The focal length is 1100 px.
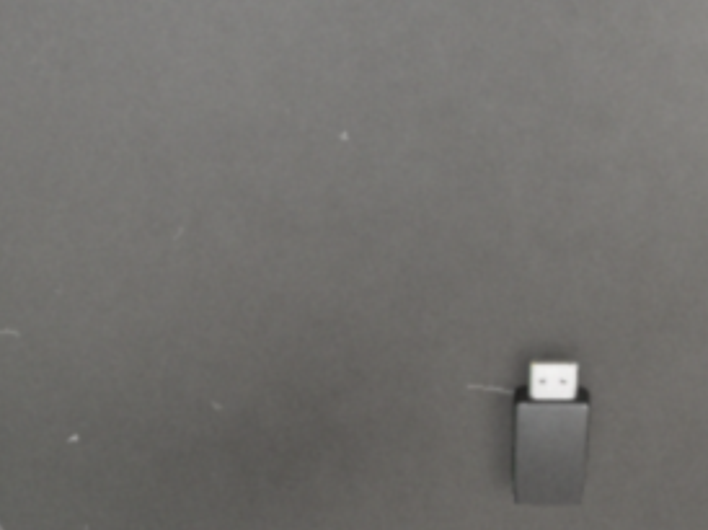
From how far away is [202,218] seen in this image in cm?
19.0

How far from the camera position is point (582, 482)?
196mm

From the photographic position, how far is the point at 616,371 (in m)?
0.19

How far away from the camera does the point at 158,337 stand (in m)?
0.20

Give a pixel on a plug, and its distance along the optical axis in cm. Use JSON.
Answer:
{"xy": [551, 435], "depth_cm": 19.3}

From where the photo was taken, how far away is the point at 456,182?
0.18 meters

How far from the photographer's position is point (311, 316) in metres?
0.20

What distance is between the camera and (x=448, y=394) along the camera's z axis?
199mm

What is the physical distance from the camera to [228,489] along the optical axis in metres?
0.22
